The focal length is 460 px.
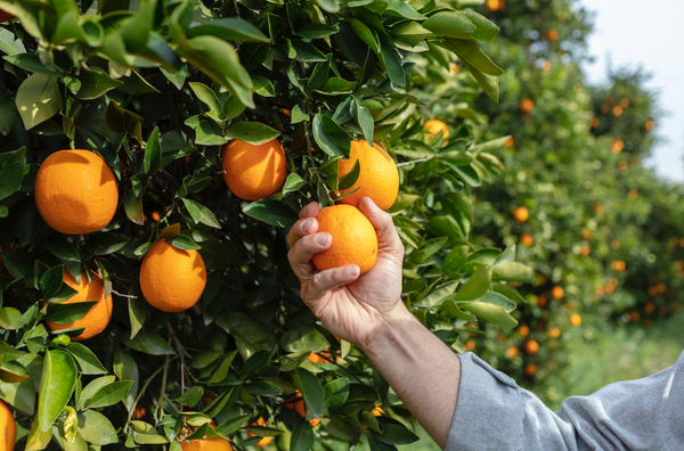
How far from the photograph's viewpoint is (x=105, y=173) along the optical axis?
67cm

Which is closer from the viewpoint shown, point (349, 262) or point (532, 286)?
point (349, 262)

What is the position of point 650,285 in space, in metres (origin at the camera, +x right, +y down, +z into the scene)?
(4.25, 0.83, 6.39)

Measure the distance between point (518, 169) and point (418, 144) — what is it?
1996 mm

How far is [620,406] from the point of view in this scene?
2.93ft

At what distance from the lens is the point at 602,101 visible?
7051mm

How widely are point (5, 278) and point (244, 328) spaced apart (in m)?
0.38

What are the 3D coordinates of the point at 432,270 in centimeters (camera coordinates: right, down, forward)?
(21, 10, 105)

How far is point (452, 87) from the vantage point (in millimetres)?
1443

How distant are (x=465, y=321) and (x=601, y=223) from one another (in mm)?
4129

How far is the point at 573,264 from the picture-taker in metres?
3.09

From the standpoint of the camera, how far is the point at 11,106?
0.66m

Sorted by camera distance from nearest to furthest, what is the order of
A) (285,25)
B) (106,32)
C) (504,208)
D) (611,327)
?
(106,32), (285,25), (504,208), (611,327)

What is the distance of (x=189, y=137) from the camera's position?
74 centimetres

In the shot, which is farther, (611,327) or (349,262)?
(611,327)

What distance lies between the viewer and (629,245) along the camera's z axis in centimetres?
548

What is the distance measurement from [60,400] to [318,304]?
41 cm

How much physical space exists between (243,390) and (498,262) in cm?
67

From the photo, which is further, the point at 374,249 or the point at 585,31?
the point at 585,31

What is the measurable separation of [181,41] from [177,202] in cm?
39

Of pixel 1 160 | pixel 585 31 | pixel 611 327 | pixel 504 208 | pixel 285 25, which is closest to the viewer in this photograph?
pixel 1 160

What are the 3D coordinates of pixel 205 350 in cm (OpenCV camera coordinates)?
(-27, 25, 92)

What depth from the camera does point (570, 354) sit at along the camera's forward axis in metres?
3.64
